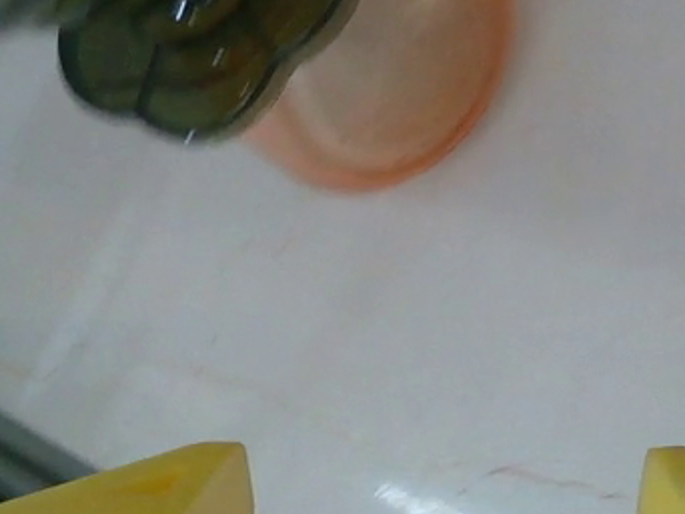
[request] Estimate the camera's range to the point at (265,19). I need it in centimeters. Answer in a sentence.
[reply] The point at (265,19) has a depth from the camera of 18.1 cm.
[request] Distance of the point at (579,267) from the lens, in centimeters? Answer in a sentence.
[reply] The point at (579,267) has a depth from the camera of 22.9 cm.
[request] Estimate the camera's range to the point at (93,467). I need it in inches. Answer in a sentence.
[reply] The point at (93,467) is at a depth of 13.1 in.
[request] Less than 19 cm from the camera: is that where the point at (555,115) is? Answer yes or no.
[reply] no
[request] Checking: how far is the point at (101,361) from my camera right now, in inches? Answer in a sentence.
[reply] In this image, the depth of the point at (101,361) is roughly 13.2 in.
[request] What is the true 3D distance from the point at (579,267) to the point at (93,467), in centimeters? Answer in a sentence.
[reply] The distance of the point at (579,267) from the point at (93,467) is about 21.5 cm.
